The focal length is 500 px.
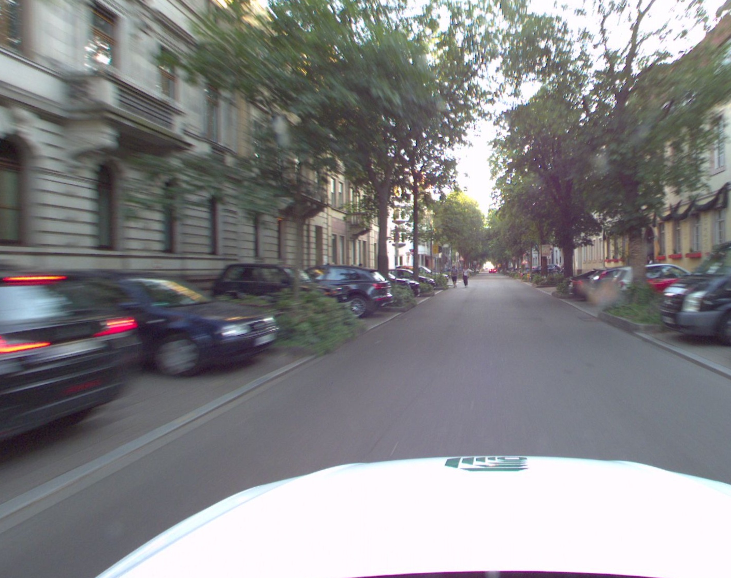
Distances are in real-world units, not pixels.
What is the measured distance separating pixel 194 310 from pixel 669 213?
24.0 m

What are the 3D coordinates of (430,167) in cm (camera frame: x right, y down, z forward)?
(401, -697, 2872)

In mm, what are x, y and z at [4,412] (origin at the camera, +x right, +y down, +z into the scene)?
(-2567, 888, 4508)

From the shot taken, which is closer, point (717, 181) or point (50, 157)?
point (50, 157)

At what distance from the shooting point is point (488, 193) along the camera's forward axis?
38453mm

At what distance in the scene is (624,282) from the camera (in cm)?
1401

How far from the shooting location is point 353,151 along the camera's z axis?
35.9ft

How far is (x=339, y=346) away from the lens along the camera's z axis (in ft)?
36.9

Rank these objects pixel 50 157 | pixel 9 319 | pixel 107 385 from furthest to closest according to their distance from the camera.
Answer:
pixel 50 157, pixel 107 385, pixel 9 319

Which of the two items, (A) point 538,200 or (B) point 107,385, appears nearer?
(B) point 107,385

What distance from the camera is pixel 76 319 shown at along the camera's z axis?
5.24 meters

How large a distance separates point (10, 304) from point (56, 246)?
856 cm

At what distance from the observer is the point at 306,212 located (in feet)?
86.7

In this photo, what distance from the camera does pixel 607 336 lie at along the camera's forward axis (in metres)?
10.7

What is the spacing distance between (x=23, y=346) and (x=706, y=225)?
930 inches

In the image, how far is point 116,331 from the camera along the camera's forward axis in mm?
5586

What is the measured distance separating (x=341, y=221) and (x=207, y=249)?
10.7 meters

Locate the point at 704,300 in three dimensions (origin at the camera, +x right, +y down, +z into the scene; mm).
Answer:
(6105, 227, 7951)

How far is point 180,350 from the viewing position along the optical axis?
7.81 metres

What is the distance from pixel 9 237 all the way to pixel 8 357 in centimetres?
972

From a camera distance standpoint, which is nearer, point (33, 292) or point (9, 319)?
point (9, 319)

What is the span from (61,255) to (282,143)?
7.13 meters

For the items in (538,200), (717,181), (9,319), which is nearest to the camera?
(9,319)
